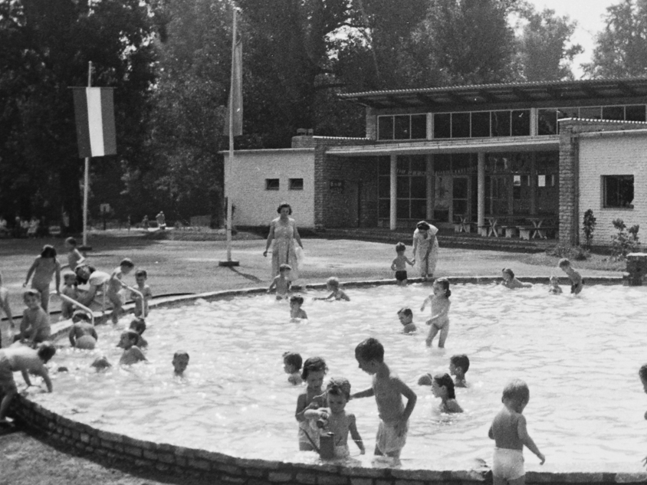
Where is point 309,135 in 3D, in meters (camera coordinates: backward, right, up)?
(-43.31, -0.62, 4.84)

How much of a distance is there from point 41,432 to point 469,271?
53.8 ft

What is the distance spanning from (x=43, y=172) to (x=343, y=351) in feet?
105

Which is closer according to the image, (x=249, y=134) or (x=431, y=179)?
(x=431, y=179)

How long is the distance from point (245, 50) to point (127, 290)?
135 feet

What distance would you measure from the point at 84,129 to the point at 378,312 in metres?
12.5

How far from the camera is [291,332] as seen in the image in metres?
15.5

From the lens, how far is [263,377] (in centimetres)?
1221

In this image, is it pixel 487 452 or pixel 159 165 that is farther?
pixel 159 165

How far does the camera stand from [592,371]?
485 inches

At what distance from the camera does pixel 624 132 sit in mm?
28426

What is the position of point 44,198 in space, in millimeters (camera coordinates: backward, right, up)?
(-44991, -12551, 2056)

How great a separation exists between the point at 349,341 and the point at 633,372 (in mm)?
4406

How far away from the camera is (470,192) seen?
39922 mm

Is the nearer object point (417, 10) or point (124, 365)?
point (124, 365)

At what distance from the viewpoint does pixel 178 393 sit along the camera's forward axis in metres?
11.4

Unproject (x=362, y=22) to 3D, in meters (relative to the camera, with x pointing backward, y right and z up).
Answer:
(-56.43, 2.28, 13.04)

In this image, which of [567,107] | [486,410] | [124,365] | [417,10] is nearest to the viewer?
[486,410]

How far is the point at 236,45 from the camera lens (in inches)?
1026

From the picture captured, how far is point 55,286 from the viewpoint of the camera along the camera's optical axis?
64.7 ft

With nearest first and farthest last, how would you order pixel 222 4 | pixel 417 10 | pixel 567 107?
pixel 567 107
pixel 417 10
pixel 222 4

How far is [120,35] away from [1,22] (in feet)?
17.6

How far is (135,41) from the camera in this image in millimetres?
43174
